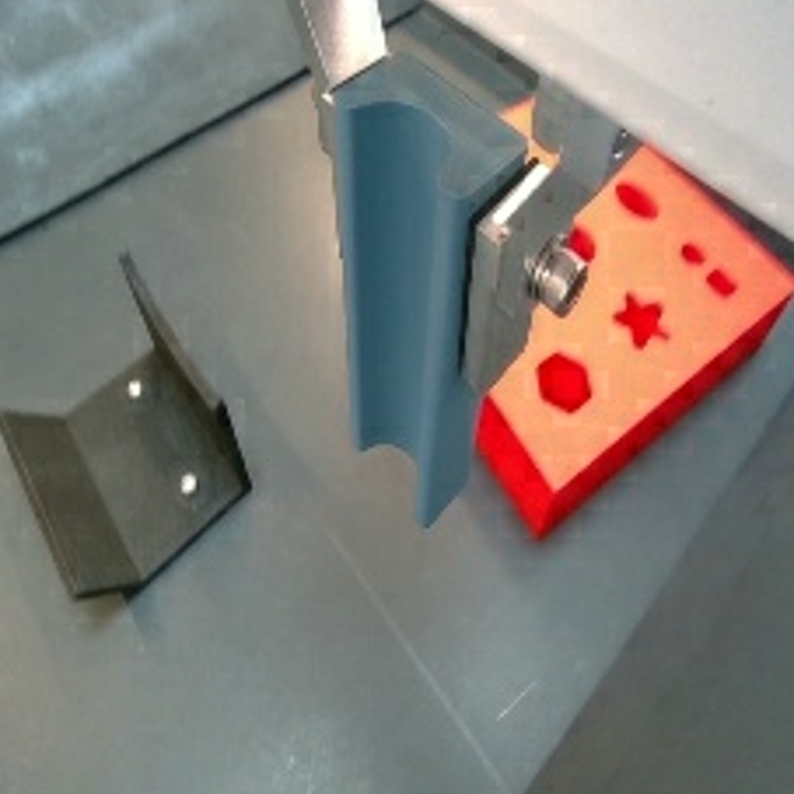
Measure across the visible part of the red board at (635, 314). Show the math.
Actual size: about 23.5 cm
Edges: (492, 466), (728, 217)
Size in pixels = sqrt((728 - 492)^2 + (466 - 217)^2) = 343 px
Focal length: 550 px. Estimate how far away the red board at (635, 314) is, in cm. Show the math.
Depth = focal length * actual size / size in pixels = 550 * 23.5 / 343 = 37.7 cm
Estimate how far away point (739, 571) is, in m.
0.30
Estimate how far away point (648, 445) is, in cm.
37.6
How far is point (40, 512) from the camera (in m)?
0.31
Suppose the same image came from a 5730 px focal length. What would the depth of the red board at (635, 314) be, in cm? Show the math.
Depth = focal length * actual size / size in pixels = 5730 * 23.5 / 343 = 392.6 cm
